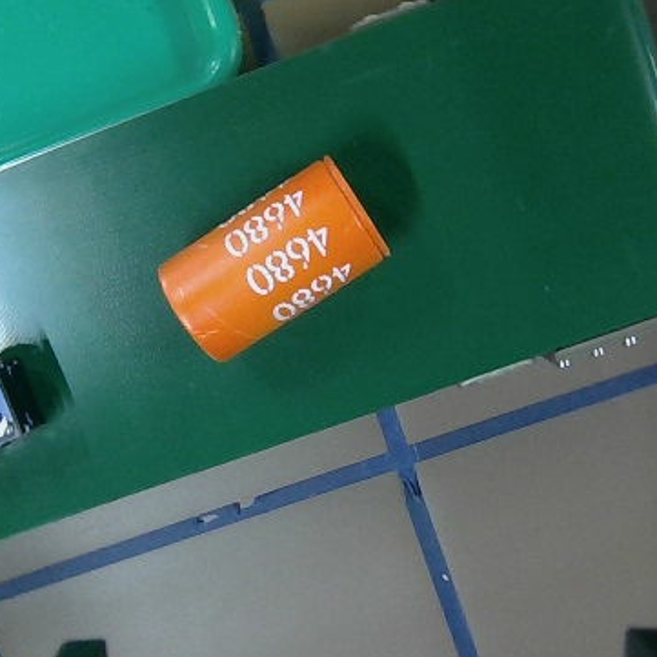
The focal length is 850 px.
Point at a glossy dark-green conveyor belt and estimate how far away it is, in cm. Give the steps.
Pixel: (495, 121)
Opposite edges: (114, 128), (226, 459)
Span in pixels = √((226 - 114)² + (459 - 128)²) = 349 px
True span ≈ 14.5 cm
Distance from the camera = focal length × true span / span in pixels = 850 × 14.5 / 349 = 35.3 cm
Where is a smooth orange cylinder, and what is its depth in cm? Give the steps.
Pixel: (304, 239)
Opposite edges: (183, 321), (360, 203)
Span in pixels = √((360 - 183)² + (321 - 203)²) = 213 px
True span ≈ 8.1 cm
Distance from the camera = focal length × true span / span in pixels = 850 × 8.1 / 213 = 32.3 cm
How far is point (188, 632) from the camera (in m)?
0.452
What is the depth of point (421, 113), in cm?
33.9
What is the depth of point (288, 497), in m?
0.437
